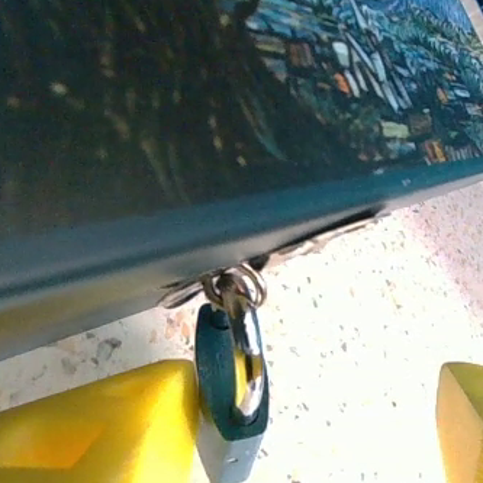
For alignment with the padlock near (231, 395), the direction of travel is left.
